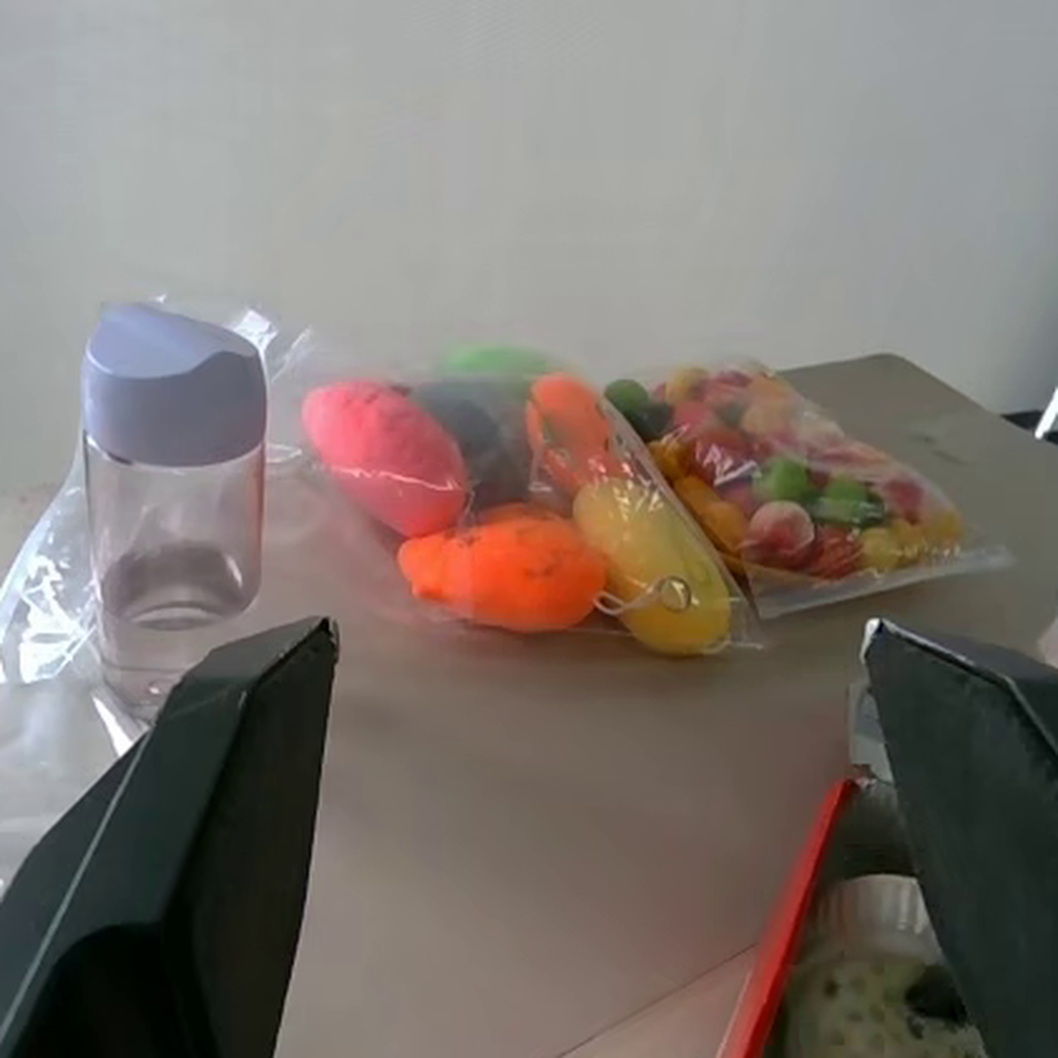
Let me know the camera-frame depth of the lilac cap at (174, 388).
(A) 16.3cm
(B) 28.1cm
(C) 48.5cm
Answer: (B)
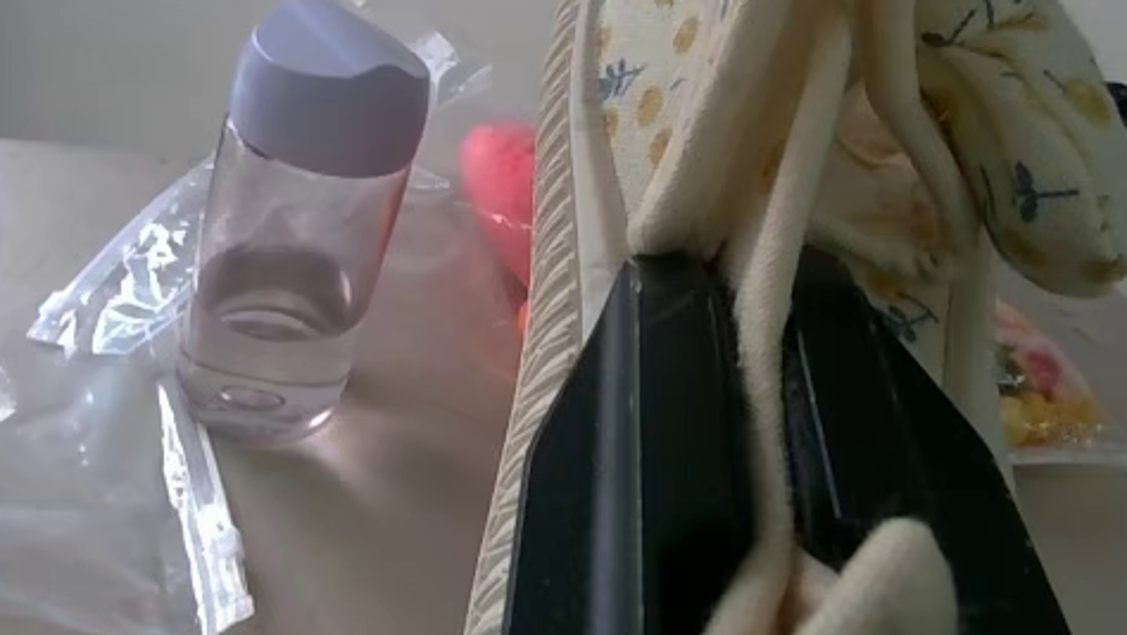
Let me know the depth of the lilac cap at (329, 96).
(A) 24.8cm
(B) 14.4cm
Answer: (A)
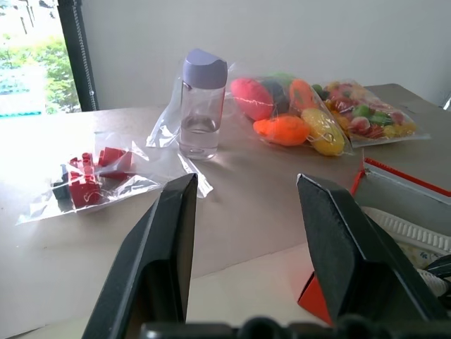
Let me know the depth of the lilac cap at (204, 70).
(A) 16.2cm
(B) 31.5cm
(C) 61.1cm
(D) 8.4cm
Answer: (B)
